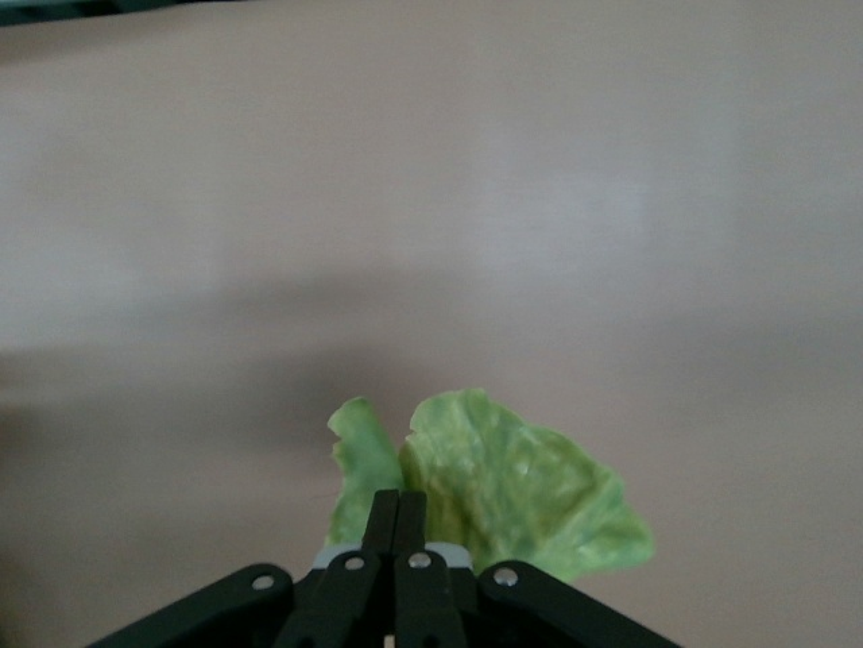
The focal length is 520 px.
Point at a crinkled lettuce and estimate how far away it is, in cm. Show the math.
Location: (519, 493)
Edge pixels: (338, 463), (624, 498)
Size in pixels = sqrt((624 - 338)^2 + (498 - 463)^2) = 288 px
True size ≈ 9.2 cm
Distance from the camera = focal length * true size / size in pixels = 520 * 9.2 / 288 = 16.6 cm
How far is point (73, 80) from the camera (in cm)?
41.5
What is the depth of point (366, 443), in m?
0.169
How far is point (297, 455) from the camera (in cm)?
44.9
